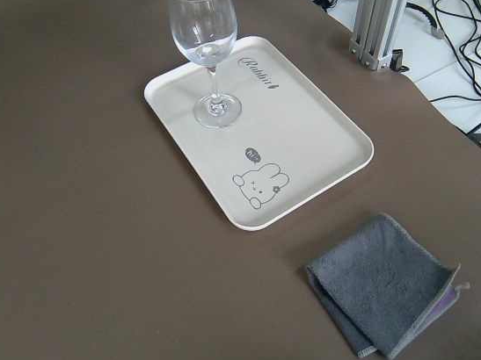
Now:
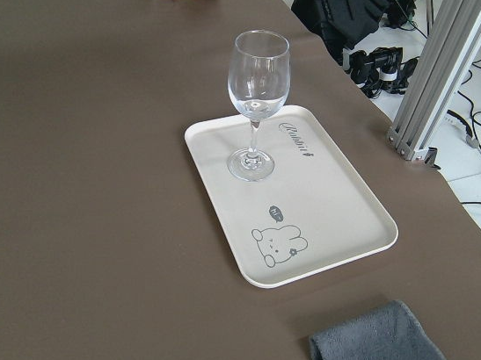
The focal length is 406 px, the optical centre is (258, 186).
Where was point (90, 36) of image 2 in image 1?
[18, 6]
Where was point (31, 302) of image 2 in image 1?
[39, 293]
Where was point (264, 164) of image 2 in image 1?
[231, 107]
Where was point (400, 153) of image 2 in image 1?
[365, 64]
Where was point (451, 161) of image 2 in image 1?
[418, 58]
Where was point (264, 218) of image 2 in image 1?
[242, 162]
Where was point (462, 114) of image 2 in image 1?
[423, 5]
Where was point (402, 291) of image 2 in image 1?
[385, 203]
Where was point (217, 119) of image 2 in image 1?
[173, 70]
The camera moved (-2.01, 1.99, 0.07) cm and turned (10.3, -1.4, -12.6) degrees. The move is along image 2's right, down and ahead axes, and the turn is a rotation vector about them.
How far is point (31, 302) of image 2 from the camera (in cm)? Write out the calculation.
Match in image 1: (39, 293)
Lens distortion: small
Corrected for the turn = (39, 293) rotated by (-10.3, 1.4, 12.6) degrees = (13, 320)
Parallax in x = 13 − 31 = -18 px
Pixels from centre = 13 − 258 = -245 px
Depth = (focal length × move right − pixels from centre × move ahead) ÷ parallax = (406 × (-2.01) − (-245) × 0.07) ÷ (-18) = (-816.06 − (-17.15)) ÷ (-18) = -798.91 ÷ (-18) = 44.4 cm
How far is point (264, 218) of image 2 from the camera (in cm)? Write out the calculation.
Match in image 1: (242, 162)
Lens distortion: small
Corrected for the turn = (242, 162) rotated by (-10.3, 1.4, 12.6) degrees = (249, 233)
Parallax in x = 249 − 264 = -15 px
Pixels from centre = 249 − 258 = -9 px
Depth = (focal length × move right − pixels from centre × move ahead) ÷ parallax = (406 × (-2.01) − (-9) × 0.07) ÷ (-15) = (-816.06 − (-0.63)) ÷ (-15) = -815.43 ÷ (-15) = 54.4 cm
